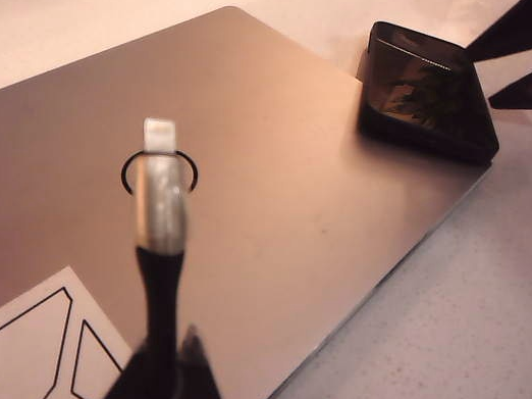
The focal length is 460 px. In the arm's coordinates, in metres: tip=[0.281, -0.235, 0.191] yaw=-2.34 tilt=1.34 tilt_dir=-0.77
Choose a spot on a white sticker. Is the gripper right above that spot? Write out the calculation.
White sticker: pixel (5, 352)
Where the gripper would land: below the picture
Offset right in the picture ≈ -0.067 m
Offset up in the picture ≈ 0.036 m
Picture right, in the arm's axes = (cos(yaw), sin(yaw)) = (cos(-2.34), sin(-2.34)) = (-0.696, -0.718)
Picture up, in the arm's axes = (-sin(yaw), cos(yaw)) = (0.718, -0.696)
Move = offset right × picture right + offset up × picture up = -0.067 × (-0.696, -0.718) + 0.036 × (0.718, -0.696) = (0.072, 0.023) m
New position = tip + move = (0.281, -0.235) + (0.072, 0.023) = (0.353, -0.212) m
Length of the move = √(0.072² + 0.023²) = 0.076 m
Lined up (within 0.02 m)? 0.076 ≥ 0.02, so no
